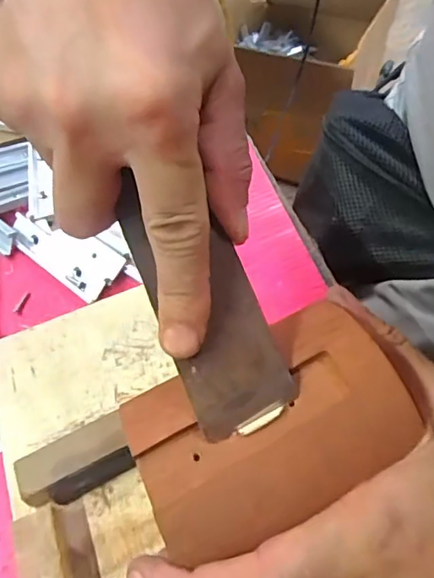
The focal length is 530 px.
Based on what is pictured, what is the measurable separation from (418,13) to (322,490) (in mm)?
1457

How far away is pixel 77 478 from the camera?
0.864 feet

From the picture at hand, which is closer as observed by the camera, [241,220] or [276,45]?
[241,220]

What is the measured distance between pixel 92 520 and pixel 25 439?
0.170 ft

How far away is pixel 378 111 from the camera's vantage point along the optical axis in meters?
0.425

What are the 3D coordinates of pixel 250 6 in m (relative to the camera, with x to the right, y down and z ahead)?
(0.074, -0.614, 1.042)

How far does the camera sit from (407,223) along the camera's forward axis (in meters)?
0.406

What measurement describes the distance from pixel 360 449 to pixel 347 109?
314 mm

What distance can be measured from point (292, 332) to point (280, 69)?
790 millimetres

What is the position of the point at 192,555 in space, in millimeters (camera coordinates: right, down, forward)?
(-9, 84, 195)

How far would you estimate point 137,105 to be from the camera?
151 mm

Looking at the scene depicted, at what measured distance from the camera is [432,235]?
401 mm

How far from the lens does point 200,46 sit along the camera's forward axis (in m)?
0.165

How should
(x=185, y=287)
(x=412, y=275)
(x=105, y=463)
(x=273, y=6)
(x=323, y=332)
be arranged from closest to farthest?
(x=185, y=287), (x=323, y=332), (x=105, y=463), (x=412, y=275), (x=273, y=6)

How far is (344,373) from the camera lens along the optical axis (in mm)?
214

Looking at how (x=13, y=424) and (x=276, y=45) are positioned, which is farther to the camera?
(x=276, y=45)

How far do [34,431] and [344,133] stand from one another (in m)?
0.316

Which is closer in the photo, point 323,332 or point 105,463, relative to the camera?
point 323,332

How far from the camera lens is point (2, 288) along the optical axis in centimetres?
32.9

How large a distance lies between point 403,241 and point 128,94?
30.9 centimetres

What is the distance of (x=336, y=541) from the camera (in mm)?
192

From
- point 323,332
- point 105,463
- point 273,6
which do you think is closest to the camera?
point 323,332

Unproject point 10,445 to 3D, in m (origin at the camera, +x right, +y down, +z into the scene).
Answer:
(-0.104, 0.075, 0.283)
